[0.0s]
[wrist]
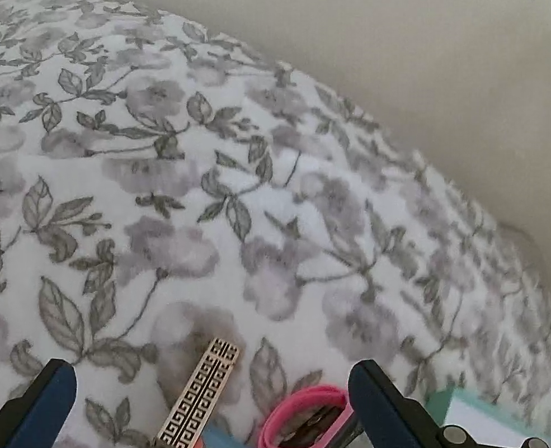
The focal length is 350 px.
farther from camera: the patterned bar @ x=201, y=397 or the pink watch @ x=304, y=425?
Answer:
The pink watch, it's more distant.
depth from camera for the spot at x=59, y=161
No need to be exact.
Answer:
The depth is 23 centimetres.
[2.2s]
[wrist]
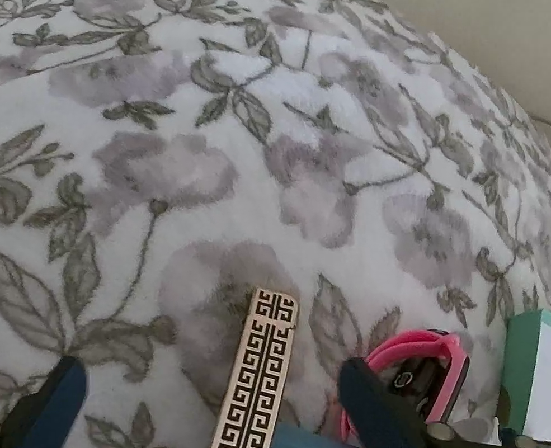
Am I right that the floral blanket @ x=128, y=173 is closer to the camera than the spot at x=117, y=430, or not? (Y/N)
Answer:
N
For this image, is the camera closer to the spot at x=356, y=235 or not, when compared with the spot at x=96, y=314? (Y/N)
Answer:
N
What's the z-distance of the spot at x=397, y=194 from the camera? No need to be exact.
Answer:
Roughly 20 centimetres from the viewpoint.
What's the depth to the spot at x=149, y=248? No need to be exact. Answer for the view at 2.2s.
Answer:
The spot at x=149, y=248 sits about 14 centimetres away.
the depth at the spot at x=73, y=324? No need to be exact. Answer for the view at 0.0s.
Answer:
Close to 18 centimetres.
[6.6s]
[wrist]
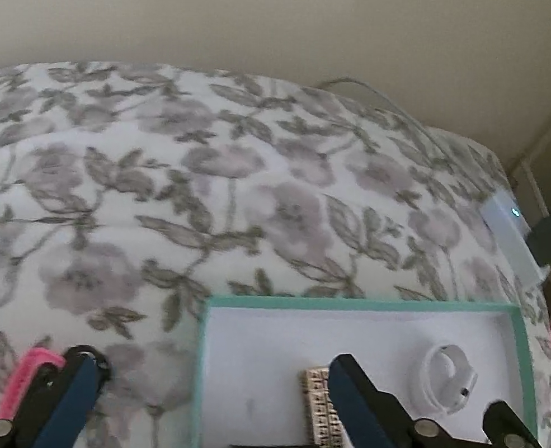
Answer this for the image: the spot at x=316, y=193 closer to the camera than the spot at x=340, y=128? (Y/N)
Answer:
Y
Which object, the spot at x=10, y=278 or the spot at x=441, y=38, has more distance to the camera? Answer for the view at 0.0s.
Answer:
The farther one is the spot at x=441, y=38.
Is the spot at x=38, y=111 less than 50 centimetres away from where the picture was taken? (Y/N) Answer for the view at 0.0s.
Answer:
Y
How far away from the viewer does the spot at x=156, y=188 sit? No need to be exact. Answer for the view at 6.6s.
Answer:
Roughly 27 centimetres from the viewpoint.
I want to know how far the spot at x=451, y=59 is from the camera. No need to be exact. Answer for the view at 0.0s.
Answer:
Close to 36 centimetres.
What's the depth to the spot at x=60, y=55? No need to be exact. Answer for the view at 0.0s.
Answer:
The camera is 32 centimetres from the spot at x=60, y=55.
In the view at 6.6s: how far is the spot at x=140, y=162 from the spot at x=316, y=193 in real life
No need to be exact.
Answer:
Straight line: 15 centimetres.
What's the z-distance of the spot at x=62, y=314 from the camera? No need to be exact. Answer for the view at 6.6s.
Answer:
Estimated at 20 centimetres.
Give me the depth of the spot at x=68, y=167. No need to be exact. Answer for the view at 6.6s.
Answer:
Close to 26 centimetres.
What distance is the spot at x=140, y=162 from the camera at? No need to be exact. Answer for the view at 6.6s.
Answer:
The camera is 28 centimetres from the spot at x=140, y=162.
